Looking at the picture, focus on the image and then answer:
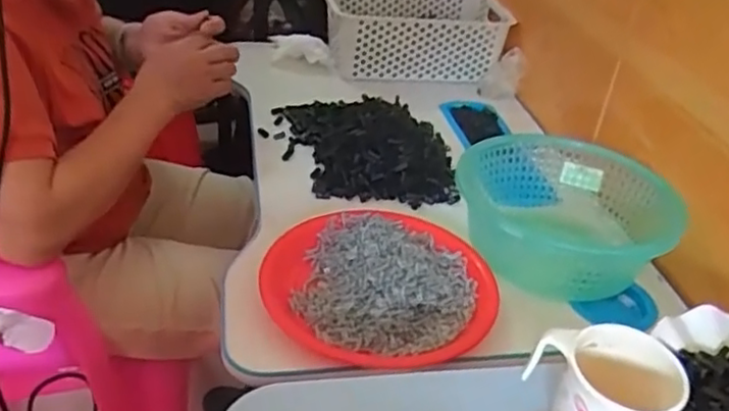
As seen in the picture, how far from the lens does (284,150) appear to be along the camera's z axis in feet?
3.053

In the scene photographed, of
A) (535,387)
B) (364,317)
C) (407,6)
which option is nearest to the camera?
(535,387)

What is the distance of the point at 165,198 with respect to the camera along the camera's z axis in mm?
1031

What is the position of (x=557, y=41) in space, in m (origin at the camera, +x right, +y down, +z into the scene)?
(0.292, -0.248, 1.016)

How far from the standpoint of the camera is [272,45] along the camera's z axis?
1.254m

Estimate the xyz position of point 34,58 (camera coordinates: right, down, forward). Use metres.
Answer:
(-0.411, -0.183, 0.851)

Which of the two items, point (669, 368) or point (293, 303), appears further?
point (293, 303)

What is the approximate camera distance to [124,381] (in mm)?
929

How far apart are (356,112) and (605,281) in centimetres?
44.3

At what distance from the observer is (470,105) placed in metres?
1.079

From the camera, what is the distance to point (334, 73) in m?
1.167

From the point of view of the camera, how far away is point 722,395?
0.479 meters

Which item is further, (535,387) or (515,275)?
(515,275)

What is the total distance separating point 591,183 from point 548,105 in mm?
262

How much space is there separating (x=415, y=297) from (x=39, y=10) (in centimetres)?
64.2

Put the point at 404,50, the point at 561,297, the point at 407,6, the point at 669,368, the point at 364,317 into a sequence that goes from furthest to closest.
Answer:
the point at 407,6
the point at 404,50
the point at 561,297
the point at 364,317
the point at 669,368

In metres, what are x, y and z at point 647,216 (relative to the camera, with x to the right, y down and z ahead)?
(0.305, 0.012, 0.718)

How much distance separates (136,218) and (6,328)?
0.232 meters

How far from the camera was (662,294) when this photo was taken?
0.733 m

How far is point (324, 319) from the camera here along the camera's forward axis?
0.639m

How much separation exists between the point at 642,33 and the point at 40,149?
713mm

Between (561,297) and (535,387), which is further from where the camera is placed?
(561,297)

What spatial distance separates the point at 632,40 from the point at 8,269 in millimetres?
787
